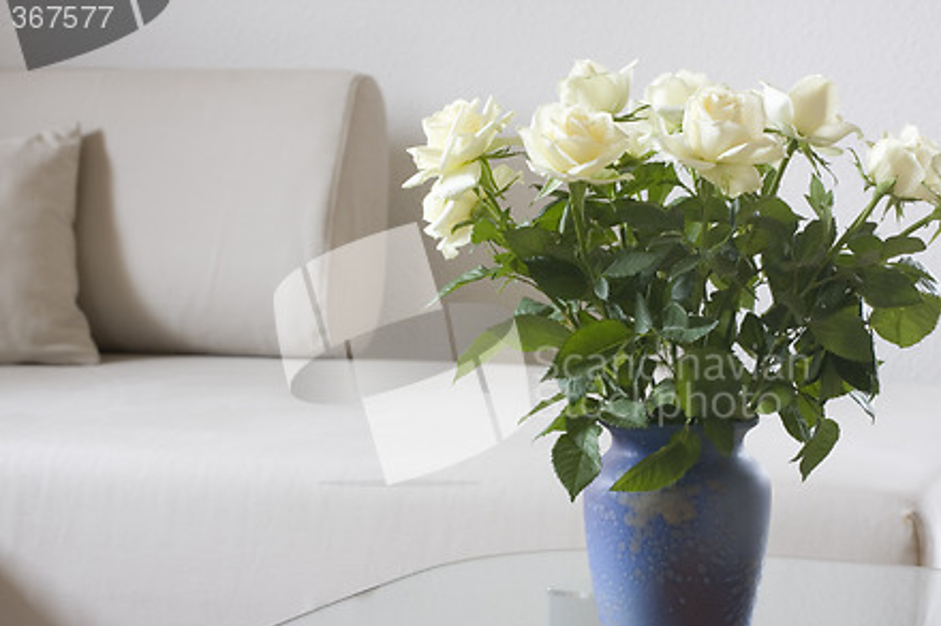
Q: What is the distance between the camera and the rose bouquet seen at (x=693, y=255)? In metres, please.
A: About 1.558 m.
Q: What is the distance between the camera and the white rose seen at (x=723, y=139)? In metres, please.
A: About 1.499 m.
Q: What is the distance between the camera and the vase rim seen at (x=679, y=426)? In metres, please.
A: About 1.579 m.
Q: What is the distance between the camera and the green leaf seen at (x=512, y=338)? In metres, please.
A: About 1.612 m.
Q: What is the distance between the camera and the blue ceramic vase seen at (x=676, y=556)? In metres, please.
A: About 1.579 m.
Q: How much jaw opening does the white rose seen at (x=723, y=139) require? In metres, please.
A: It's about 0.066 m across.
